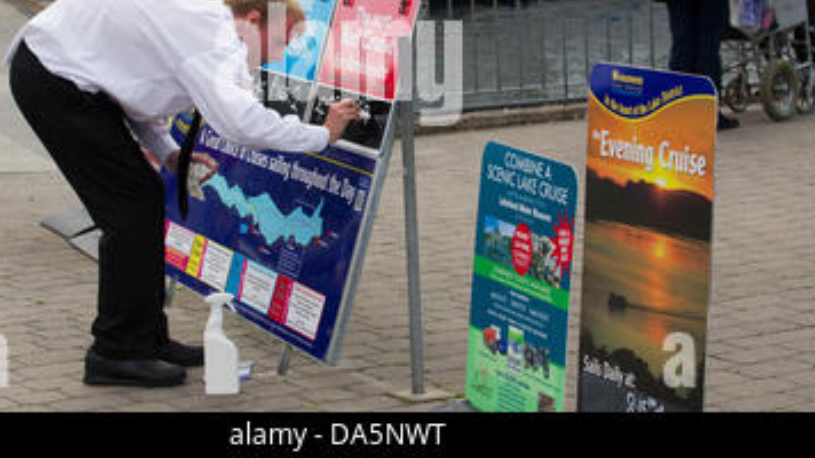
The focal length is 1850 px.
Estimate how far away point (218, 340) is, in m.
6.168
